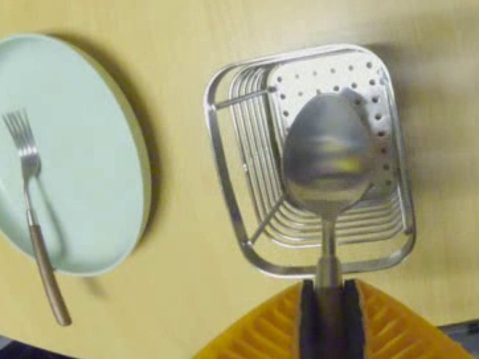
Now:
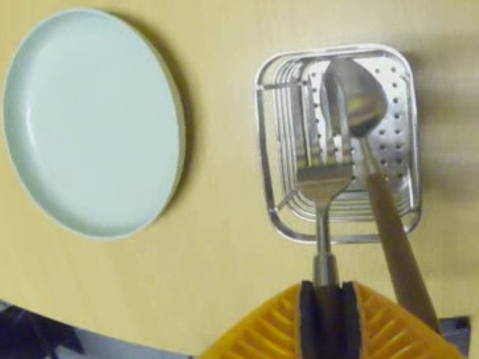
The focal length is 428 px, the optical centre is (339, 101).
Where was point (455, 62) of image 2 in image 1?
[435, 53]
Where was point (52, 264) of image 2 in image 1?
[42, 301]
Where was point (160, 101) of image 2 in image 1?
[116, 124]
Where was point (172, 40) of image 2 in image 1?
[121, 57]
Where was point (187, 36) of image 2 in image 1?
[137, 50]
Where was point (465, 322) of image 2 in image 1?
[477, 326]
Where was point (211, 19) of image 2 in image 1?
[160, 28]
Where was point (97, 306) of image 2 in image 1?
[92, 336]
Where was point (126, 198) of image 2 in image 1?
[99, 229]
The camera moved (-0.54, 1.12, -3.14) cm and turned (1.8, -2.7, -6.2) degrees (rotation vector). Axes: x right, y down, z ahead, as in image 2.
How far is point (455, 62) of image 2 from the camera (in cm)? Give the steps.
Match in image 1: (435, 53)
Lens distortion: too large to triangulate
Estimated depth ≈ 28.6 cm
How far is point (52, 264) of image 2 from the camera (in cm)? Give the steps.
Match in image 1: (42, 301)
Lens distortion: too large to triangulate
Estimated depth ≈ 34.4 cm
